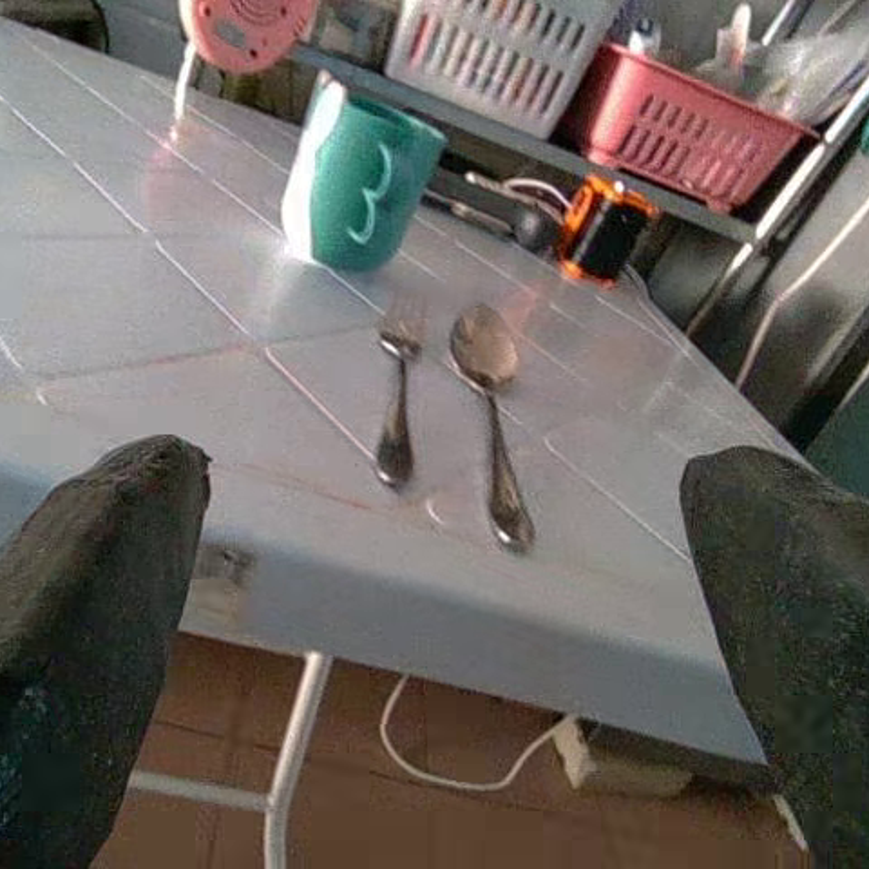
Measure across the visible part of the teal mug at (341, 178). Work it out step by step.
Real size ≈ 7.7 cm
Edge pixels: (295, 161), (416, 208)
Size in pixels = sqrt((416 - 295)^2 + (208 - 161)^2) = 130 px
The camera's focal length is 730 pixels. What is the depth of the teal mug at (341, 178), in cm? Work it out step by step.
Distance = focal length * real size / size in pixels = 730 * 7.7 / 130 = 43.2 cm
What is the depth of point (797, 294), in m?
0.89
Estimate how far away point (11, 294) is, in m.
0.28
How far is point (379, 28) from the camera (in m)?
0.84
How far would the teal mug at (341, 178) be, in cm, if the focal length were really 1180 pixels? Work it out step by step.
Distance = focal length * real size / size in pixels = 1180 * 7.7 / 130 = 69.9 cm
